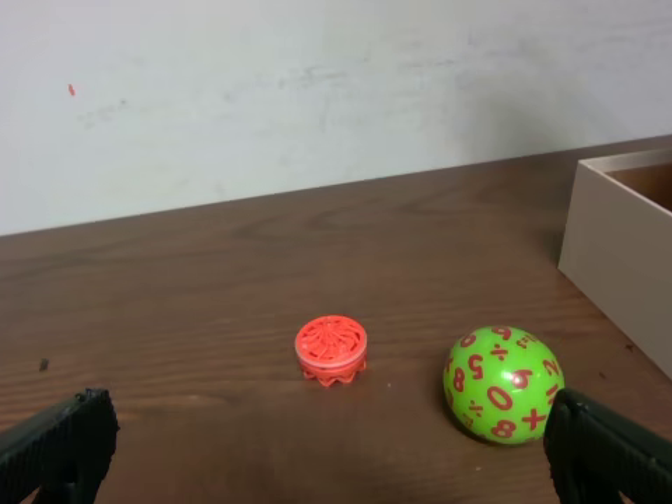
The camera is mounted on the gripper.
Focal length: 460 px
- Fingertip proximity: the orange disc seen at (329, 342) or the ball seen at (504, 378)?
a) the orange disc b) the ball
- b) the ball
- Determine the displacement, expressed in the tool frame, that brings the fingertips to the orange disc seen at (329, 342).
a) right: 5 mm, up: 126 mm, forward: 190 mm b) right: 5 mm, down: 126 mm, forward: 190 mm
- b) right: 5 mm, down: 126 mm, forward: 190 mm
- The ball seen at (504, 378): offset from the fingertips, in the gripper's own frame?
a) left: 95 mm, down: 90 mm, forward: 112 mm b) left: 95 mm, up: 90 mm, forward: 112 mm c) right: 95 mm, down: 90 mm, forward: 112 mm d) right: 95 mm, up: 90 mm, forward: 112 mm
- c) right: 95 mm, down: 90 mm, forward: 112 mm
